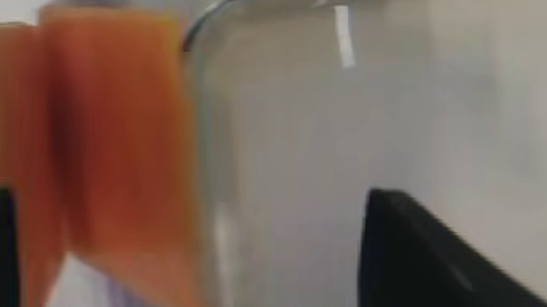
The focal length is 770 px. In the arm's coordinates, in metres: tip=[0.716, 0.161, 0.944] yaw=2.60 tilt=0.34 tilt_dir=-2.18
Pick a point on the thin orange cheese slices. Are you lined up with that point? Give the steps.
Thin orange cheese slices: pixel (99, 173)
Going straight down, the gripper lands at: (180, 144)
Offset right in the picture ≈ -0.022 m
Offset up in the picture ≈ -0.013 m
Picture right, in the arm's axes = (cos(yaw), sin(yaw)) = (cos(2.60), sin(2.60)) = (-0.857, 0.516)
Picture up, in the arm's axes = (-sin(yaw), cos(yaw)) = (-0.516, -0.857)
Move = offset right · picture right + offset up · picture up = -0.022 · (-0.857, 0.516) + (-0.013) · (-0.516, -0.857) = (0.026, 0.000) m
New position = tip + move = (0.716, 0.161) + (0.026, 0.000) = (0.742, 0.161) m
Length of the move = √(0.026² + 0.000²) = 0.026 m
Lined up (within 0.02 m)? 0.026 ≥ 0.02, so no
